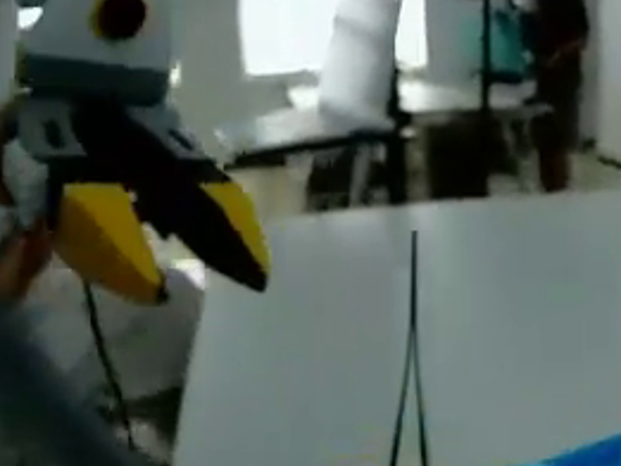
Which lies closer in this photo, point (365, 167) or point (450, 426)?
point (450, 426)

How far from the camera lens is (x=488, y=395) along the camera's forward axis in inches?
13.14

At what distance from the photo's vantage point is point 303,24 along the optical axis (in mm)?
3665

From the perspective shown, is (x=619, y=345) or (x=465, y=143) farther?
(x=465, y=143)

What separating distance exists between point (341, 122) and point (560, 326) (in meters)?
0.568

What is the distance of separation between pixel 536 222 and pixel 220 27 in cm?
356.2

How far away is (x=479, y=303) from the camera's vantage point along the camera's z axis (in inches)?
18.17

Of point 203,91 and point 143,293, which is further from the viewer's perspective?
point 203,91

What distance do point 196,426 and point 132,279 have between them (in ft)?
0.668

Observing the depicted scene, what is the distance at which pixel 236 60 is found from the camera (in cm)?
375.4

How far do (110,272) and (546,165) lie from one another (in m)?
2.346

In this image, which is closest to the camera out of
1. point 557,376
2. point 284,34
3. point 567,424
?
point 567,424

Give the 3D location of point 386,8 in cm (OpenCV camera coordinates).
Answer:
(11.3, -36.7, 75.7)

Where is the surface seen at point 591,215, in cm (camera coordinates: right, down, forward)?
(41.2, -2.6, 66.3)

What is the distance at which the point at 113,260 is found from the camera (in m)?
0.174

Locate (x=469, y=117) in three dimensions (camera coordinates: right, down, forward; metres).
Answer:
(0.627, -0.465, 1.905)

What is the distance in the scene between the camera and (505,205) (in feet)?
2.396

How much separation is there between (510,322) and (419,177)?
2.362 m

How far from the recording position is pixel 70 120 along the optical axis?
209mm

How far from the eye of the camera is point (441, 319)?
44.1 cm

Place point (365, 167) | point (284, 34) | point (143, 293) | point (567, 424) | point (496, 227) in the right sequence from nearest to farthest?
point (143, 293)
point (567, 424)
point (496, 227)
point (365, 167)
point (284, 34)

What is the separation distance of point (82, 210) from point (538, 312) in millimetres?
401

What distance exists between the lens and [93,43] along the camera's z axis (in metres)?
0.204
